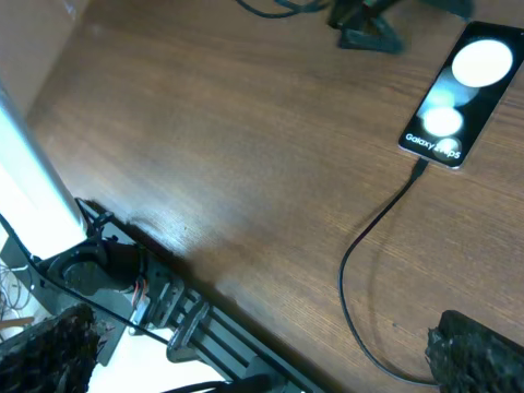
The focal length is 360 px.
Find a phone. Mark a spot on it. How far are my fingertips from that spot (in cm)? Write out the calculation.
Where the fingertips would meet: at (268, 325), depth ~ 9.5 cm
Phone: at (491, 49), depth ~ 38.3 cm
Forward = object depth - fingertip depth = 38.3 - 9.5 = 28.8 cm
Right of the fingertips ~ 24.3 cm
Down from the fingertips ~ -19.4 cm
Straight-line distance = sqrt(forward**2 + right**2 + down**2) = sqrt(28.8**2 + 24.3**2 + (-19.4)**2) = 42.4 cm
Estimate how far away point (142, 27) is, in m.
0.701
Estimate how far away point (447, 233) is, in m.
0.355
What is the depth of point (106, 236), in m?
0.538
